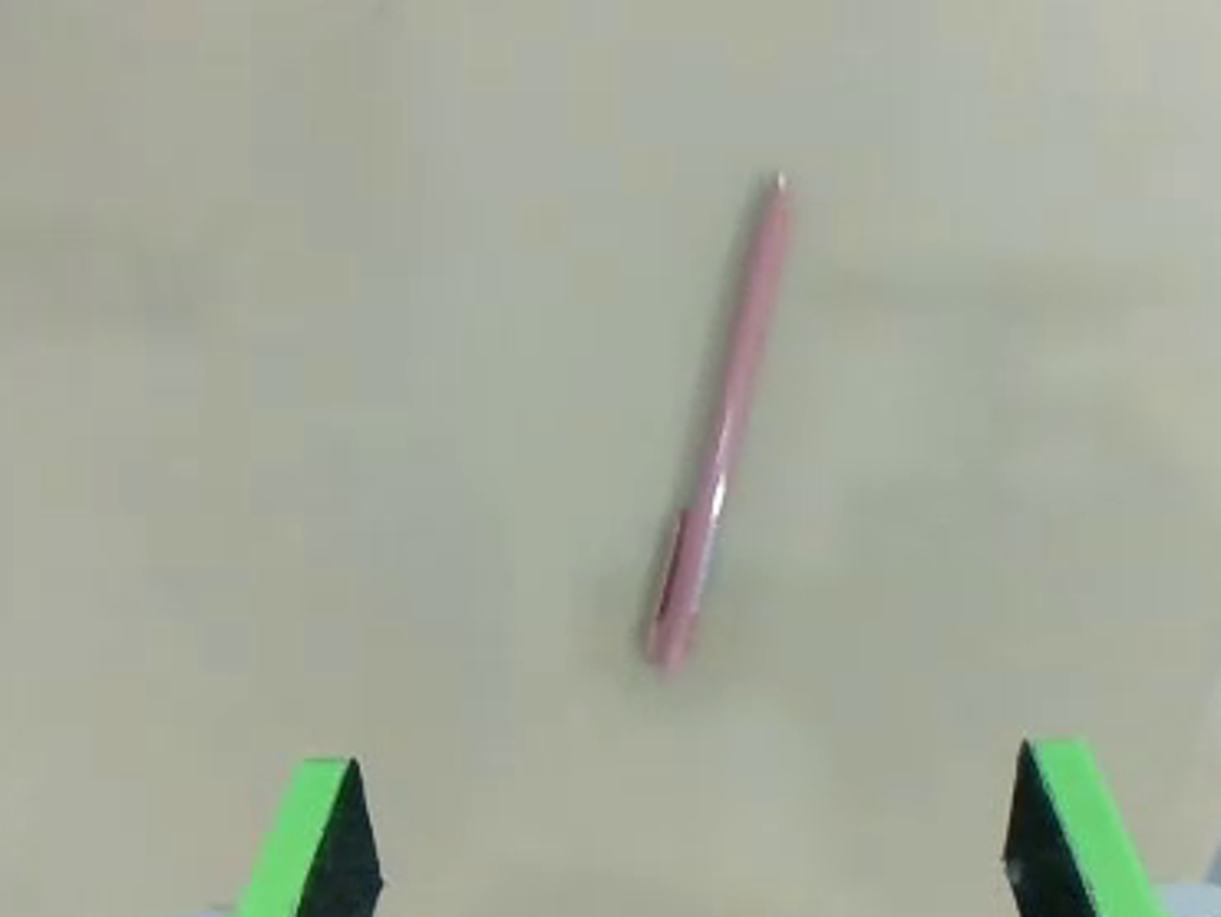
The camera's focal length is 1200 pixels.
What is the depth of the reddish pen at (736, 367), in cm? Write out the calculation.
True span: about 14.2 cm
Opposite edges: (663, 664), (784, 177)
Apparent span = sqrt((784 - 663)^2 + (664 - 177)^2) = 502 px
Distance = focal length * true span / apparent span = 1200 * 14.2 / 502 = 33.9 cm
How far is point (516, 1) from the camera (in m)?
0.323
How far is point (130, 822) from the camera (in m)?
0.341
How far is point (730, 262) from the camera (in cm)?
33.3
